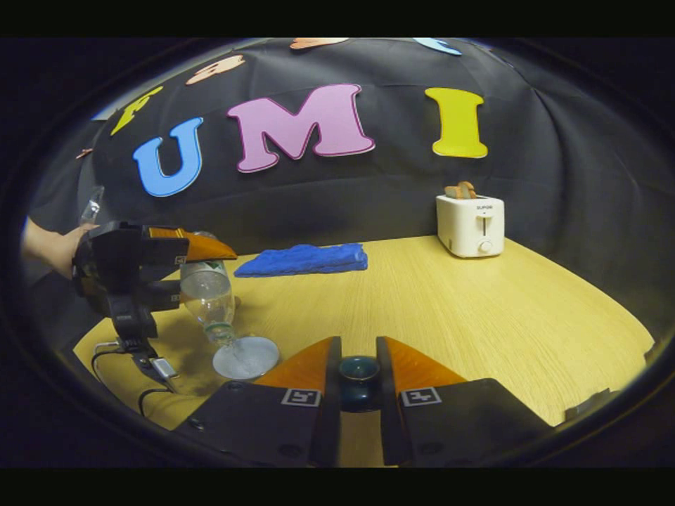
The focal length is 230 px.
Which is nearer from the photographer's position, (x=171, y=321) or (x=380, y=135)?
(x=171, y=321)

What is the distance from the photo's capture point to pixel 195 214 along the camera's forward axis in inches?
26.58

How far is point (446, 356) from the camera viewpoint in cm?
21.3

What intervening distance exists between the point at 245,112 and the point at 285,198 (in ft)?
1.128

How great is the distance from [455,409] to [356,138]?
62.6cm

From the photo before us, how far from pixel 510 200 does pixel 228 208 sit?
0.893m

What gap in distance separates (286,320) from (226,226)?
491 mm

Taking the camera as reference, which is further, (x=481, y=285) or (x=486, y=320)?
(x=481, y=285)

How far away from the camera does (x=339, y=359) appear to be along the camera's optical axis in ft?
0.360

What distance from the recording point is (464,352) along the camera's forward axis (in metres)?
0.211

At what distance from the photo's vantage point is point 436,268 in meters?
0.446

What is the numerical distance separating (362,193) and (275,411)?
612 mm

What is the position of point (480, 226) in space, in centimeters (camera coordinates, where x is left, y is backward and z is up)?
(-29.9, -40.1, 6.6)

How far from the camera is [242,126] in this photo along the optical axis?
1.730ft

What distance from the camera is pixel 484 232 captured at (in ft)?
1.329

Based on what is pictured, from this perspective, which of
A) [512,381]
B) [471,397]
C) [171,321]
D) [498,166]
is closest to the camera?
[471,397]

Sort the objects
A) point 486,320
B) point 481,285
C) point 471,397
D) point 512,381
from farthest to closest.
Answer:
point 481,285
point 486,320
point 512,381
point 471,397

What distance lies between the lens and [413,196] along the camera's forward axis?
593 millimetres

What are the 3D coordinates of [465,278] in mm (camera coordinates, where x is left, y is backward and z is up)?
(-244, -378, -55)

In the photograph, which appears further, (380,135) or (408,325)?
(380,135)

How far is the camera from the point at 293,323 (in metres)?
0.353

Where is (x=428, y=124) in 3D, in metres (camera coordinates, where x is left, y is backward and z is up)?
(-0.234, -0.475, 0.397)

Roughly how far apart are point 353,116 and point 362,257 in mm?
429
